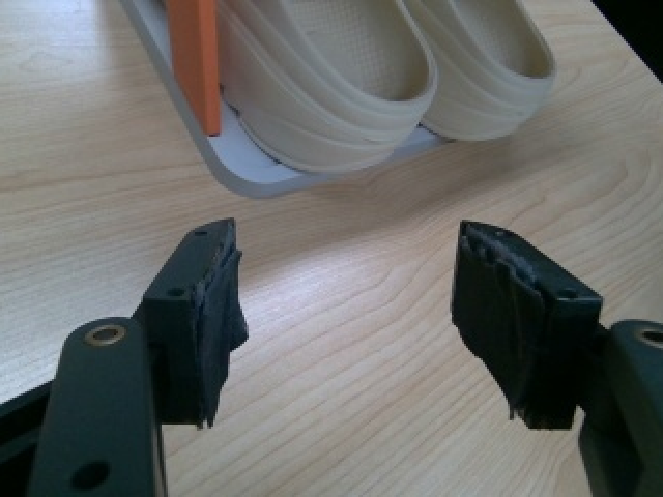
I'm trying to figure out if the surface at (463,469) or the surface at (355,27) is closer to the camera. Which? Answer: The surface at (463,469).
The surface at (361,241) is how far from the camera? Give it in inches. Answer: 9.0 inches.
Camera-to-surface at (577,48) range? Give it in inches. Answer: 18.5 inches.
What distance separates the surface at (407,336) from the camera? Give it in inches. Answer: 8.5 inches.
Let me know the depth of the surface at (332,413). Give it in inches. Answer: 7.1 inches.
